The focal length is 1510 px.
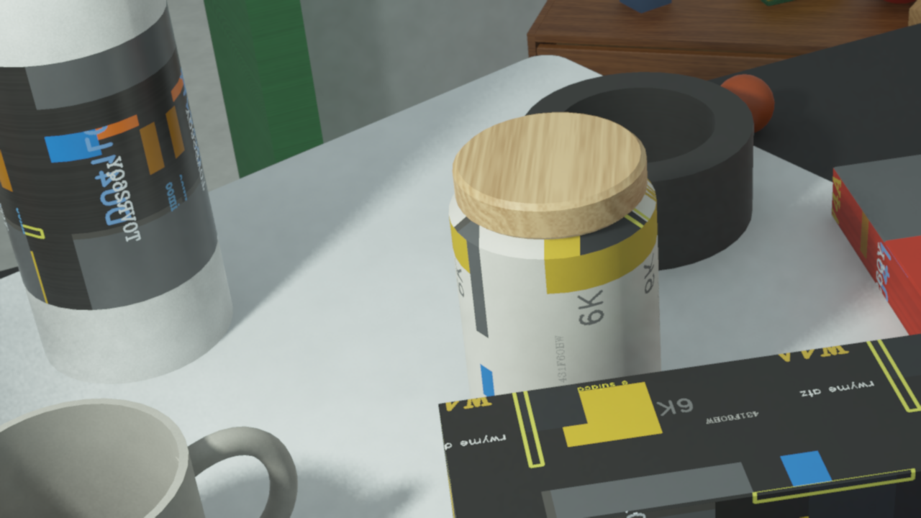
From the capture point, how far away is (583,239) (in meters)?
0.537

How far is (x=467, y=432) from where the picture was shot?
1.652ft

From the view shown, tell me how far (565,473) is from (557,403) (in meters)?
0.036

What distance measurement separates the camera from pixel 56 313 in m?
0.652

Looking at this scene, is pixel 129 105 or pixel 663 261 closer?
pixel 129 105

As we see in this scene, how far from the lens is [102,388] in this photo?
26.14 inches

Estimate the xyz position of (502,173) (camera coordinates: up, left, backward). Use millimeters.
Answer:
(31, -15, -549)

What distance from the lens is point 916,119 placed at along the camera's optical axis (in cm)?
79.6

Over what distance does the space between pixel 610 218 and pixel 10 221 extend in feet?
0.865

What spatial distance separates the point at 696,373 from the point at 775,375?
2.7 centimetres

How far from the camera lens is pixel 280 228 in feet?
2.506

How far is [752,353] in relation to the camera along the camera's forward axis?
0.641 meters

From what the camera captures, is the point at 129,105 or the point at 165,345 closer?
the point at 129,105

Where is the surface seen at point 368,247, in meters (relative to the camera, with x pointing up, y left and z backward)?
(0.006, 0.045, -0.741)

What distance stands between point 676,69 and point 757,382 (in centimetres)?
123.7

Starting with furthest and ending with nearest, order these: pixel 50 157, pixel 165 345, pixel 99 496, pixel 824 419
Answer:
1. pixel 165 345
2. pixel 50 157
3. pixel 99 496
4. pixel 824 419

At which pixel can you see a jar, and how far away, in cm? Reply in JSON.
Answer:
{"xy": [555, 254], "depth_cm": 53.5}

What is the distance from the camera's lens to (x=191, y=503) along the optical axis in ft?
1.597
